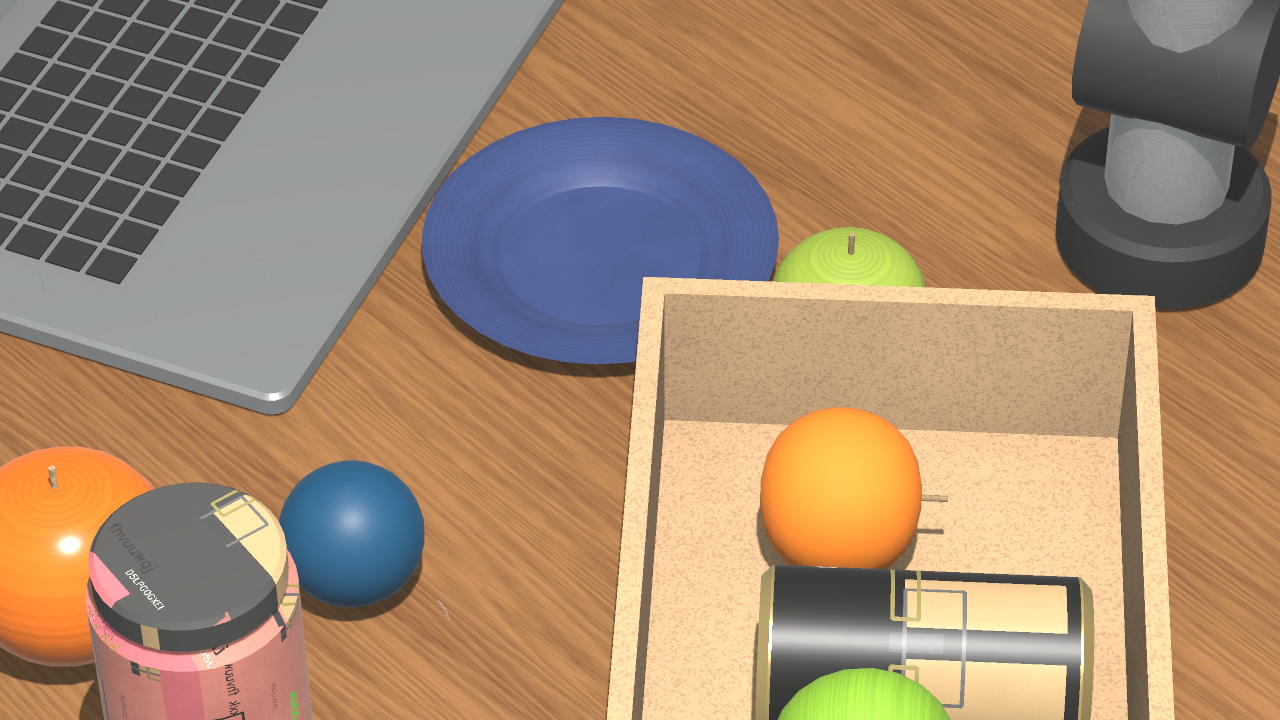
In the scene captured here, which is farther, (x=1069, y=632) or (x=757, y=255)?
(x=757, y=255)

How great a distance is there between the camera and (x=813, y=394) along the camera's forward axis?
62.11 inches

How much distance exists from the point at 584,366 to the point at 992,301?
18.1 centimetres

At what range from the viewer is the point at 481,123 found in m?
1.720

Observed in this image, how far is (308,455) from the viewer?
158.5 cm

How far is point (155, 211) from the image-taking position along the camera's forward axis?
5.465 feet

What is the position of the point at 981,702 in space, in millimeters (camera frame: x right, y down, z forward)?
(124, 124, 1430)

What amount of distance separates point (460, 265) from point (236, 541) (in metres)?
0.315

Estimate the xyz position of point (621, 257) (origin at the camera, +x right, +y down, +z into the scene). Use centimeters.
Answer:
(-0.8, -4.3, 165.8)

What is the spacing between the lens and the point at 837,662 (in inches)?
56.28

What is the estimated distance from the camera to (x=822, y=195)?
1690 mm

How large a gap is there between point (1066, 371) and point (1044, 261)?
0.364 feet

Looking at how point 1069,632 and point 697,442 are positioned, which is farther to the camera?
point 697,442

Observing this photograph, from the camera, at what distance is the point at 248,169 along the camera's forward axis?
1.685 m

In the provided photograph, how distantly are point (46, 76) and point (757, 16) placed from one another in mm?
317

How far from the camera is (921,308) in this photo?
5.051ft

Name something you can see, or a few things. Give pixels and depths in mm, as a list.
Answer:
- ball [353,533]: 1488 mm
- plate [590,232]: 1669 mm

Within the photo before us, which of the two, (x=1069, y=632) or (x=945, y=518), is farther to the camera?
(x=945, y=518)
